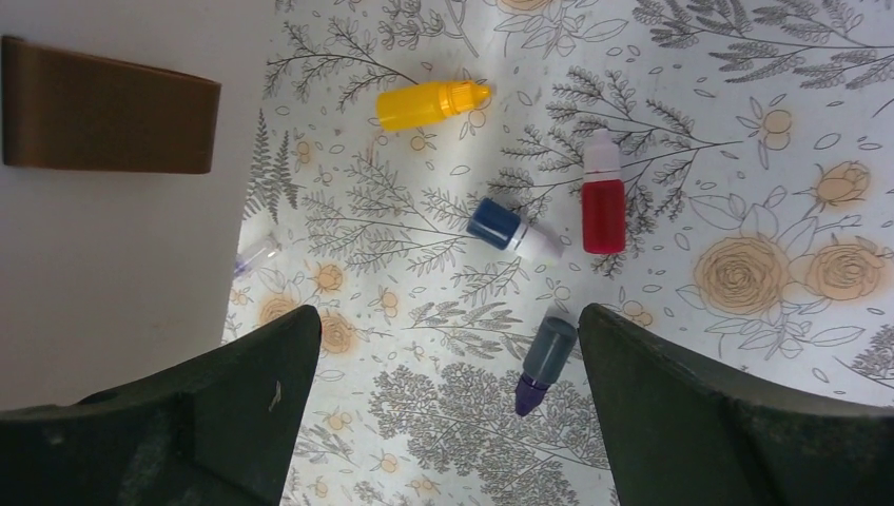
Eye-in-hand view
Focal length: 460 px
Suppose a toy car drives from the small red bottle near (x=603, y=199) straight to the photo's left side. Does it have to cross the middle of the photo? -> yes
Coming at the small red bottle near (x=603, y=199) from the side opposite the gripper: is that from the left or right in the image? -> right
